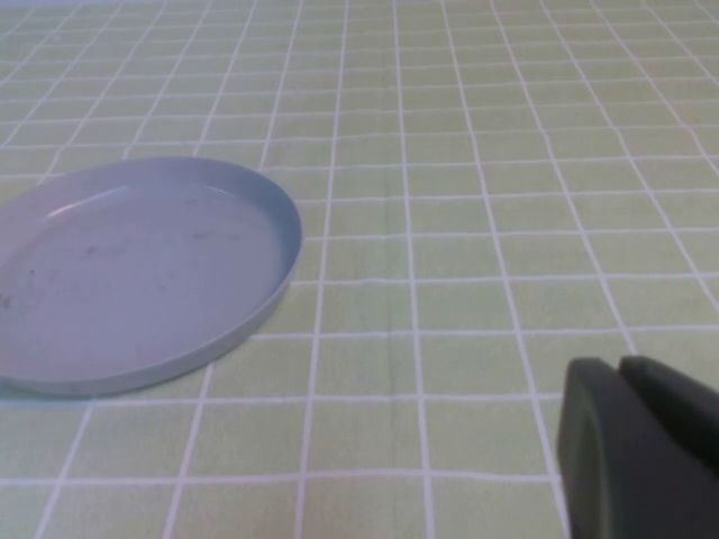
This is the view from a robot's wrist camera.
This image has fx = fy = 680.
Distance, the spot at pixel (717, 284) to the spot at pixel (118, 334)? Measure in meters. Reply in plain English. The spot at pixel (118, 334) lies at a distance from the spot at pixel (717, 284) of about 0.302 m.
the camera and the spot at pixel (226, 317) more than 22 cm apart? yes
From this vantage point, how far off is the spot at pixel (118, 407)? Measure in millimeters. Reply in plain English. From the lens, the spot at pixel (118, 407) is about 307 mm away.
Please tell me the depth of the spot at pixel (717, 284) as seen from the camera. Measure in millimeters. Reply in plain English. From where the picture was taken, the spot at pixel (717, 284) is about 350 mm away.
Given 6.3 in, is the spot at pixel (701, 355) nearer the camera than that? no
